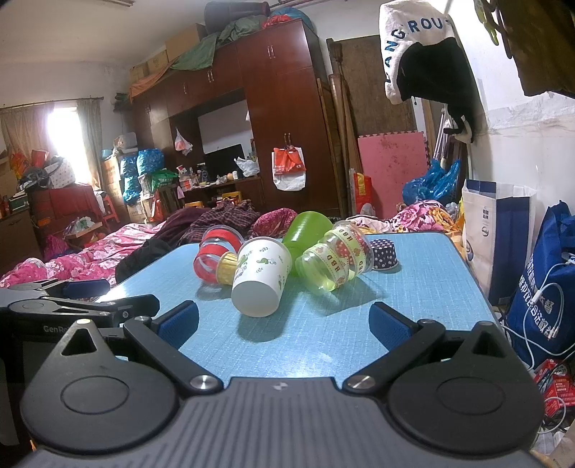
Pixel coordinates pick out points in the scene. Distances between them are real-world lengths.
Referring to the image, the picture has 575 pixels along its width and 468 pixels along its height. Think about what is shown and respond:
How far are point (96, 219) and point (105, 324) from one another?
3486 mm

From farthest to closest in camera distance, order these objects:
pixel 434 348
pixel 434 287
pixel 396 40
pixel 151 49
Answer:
pixel 151 49 > pixel 396 40 > pixel 434 287 > pixel 434 348

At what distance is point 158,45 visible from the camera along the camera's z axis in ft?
9.460

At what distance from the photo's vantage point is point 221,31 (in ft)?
7.691

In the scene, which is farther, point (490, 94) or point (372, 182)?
point (372, 182)

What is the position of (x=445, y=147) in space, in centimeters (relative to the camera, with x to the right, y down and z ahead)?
(106.5, -63.0, 148.0)

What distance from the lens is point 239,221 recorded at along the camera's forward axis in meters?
1.501

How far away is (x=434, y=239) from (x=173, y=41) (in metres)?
3.890

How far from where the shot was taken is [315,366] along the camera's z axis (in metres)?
0.208

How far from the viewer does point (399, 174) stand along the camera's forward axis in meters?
2.572

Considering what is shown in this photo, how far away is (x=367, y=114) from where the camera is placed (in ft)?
8.350

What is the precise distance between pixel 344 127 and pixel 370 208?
0.878 m

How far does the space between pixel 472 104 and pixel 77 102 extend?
4662 millimetres

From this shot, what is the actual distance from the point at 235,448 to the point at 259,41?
3.046 metres

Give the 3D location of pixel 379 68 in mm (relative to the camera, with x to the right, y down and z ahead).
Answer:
(1012, -1868, 2319)

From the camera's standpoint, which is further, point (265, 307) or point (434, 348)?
point (265, 307)

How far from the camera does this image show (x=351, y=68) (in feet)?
7.990

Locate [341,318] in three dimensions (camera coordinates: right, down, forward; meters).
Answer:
(0.058, 0.079, 0.267)

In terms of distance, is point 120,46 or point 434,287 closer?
point 434,287

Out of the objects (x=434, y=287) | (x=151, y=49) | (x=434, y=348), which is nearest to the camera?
(x=434, y=348)

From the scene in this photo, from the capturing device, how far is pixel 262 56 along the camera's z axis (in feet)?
7.442

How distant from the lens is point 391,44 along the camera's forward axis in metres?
0.946

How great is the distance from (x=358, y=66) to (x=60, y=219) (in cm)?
373.4
